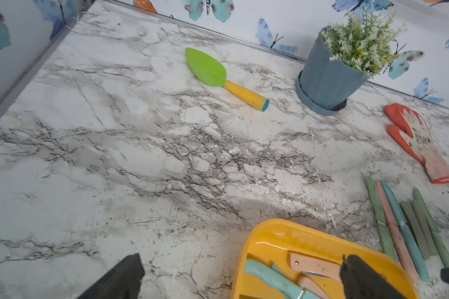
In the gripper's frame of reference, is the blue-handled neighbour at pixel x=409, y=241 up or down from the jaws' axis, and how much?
Down: 8.5 inches
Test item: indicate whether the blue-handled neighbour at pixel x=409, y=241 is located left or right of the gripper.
right
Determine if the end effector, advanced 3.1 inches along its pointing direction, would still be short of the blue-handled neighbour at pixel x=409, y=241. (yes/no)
Yes
